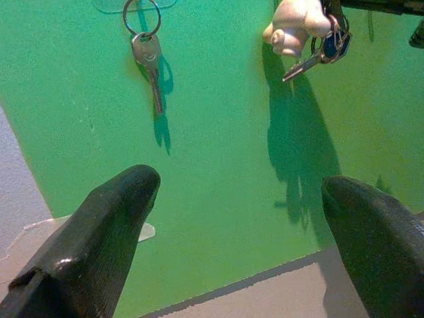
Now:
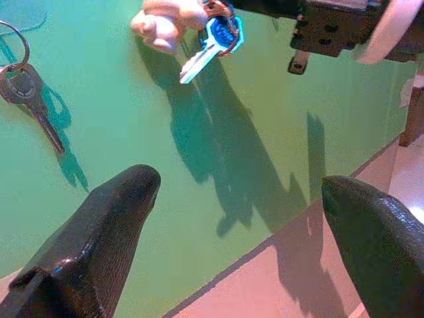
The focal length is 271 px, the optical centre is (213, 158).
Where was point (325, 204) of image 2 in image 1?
on the gripper
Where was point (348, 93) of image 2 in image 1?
out of view
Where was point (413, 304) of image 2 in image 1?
on the gripper
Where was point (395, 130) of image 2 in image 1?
out of view
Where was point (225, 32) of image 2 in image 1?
moved
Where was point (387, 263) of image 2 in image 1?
on the gripper
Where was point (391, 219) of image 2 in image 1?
on the gripper
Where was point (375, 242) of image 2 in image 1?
on the gripper
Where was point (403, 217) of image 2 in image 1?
on the gripper
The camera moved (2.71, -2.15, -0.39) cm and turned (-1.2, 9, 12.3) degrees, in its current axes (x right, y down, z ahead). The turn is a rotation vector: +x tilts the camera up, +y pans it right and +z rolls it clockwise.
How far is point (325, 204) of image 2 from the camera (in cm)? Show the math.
Same point in image 1: it moves with the camera, so can't triangulate
Depth by eye ≈ 10.4 cm
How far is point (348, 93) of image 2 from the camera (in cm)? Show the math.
Same point in image 1: out of view, so can't triangulate
Depth by eye ≈ 36.3 cm
